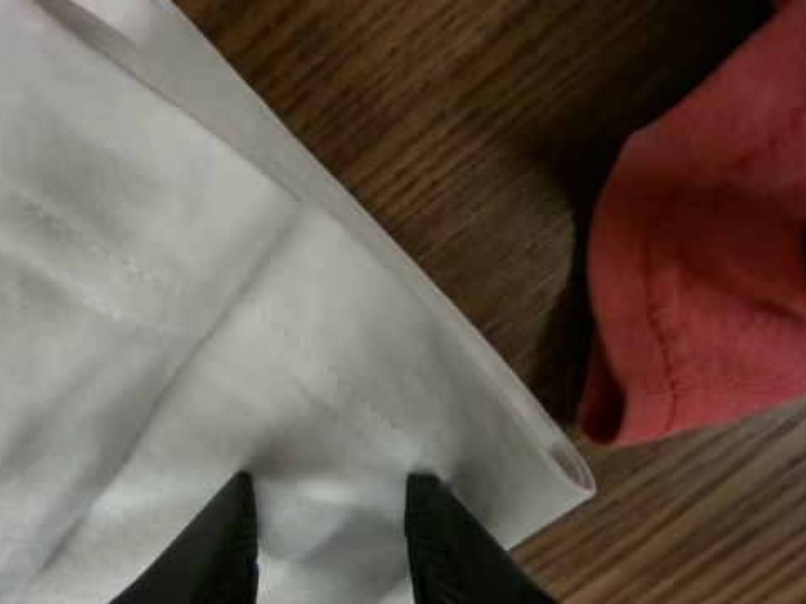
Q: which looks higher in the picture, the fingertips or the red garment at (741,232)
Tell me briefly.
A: The red garment at (741,232) is higher in the picture.
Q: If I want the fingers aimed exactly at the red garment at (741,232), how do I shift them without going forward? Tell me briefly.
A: 0.056 m right and 0.048 m up in the gripper frame.
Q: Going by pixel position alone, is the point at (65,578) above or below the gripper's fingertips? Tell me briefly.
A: The point at (65,578) appears below the gripper's fingertips in the shot.
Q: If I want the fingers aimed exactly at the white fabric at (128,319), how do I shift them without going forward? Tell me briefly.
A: 0.036 m left and 0.031 m up in the gripper frame.
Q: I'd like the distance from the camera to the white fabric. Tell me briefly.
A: Looks like 0.089 m.
